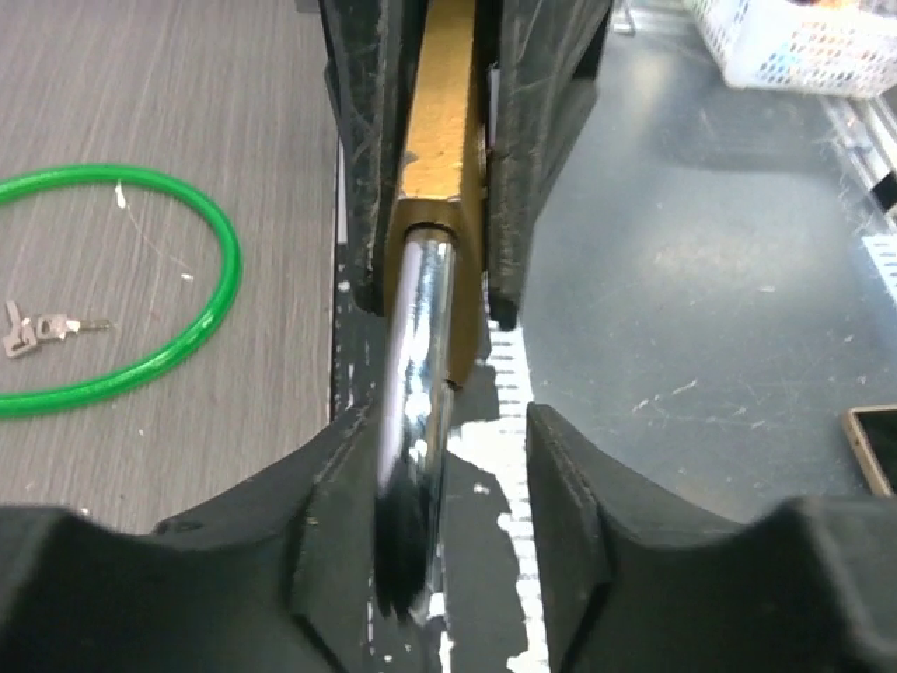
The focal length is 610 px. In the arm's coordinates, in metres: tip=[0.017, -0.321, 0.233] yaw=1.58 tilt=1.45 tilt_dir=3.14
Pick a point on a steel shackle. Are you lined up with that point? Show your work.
Steel shackle: pixel (412, 349)
Spot straight below the gripper: (449, 412)
Gap right in the image ≈ -0.012 m
Gap up in the image ≈ -0.022 m, after correcting for the viewing angle (in raw pixels, the point is above the landing spot)
Image right, in the arm's axes = (cos(yaw), sin(yaw)) = (cos(1.58), sin(1.58)) = (-0.009, 1.000)
Image up, in the arm's axes = (-sin(yaw), cos(yaw)) = (-1.000, -0.009)
Move = gap right × image right + gap up × image up = -0.012 × (-0.009, 1.000) + (-0.022) × (-1.000, -0.009) = (0.022, -0.012) m
New position = tip + move = (0.017, -0.321) + (0.022, -0.012) = (0.039, -0.333) m
Length of the move = √(0.022² + (-0.012)²) = 0.025 m
Lined up (within 0.02 m)? 0.025 ≥ 0.02, so no
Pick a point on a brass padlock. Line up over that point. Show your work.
Brass padlock: pixel (440, 140)
Spot straight below the gripper: (449, 412)
Gap right in the image ≈ -0.011 m
Gap up in the image ≈ 0.008 m
Image right, in the arm's axes = (cos(yaw), sin(yaw)) = (cos(1.58), sin(1.58)) = (-0.009, 1.000)
Image up, in the arm's axes = (-sin(yaw), cos(yaw)) = (-1.000, -0.009)
Move = gap right × image right + gap up × image up = -0.011 × (-0.009, 1.000) + 0.008 × (-1.000, -0.009) = (-0.008, -0.011) m
New position = tip + move = (0.017, -0.321) + (-0.008, -0.011) = (0.009, -0.332) m
Length of the move = √((-0.008)² + (-0.011)²) = 0.014 m
Lined up before moving (within 0.02 m)? 0.014 < 0.02, so yes
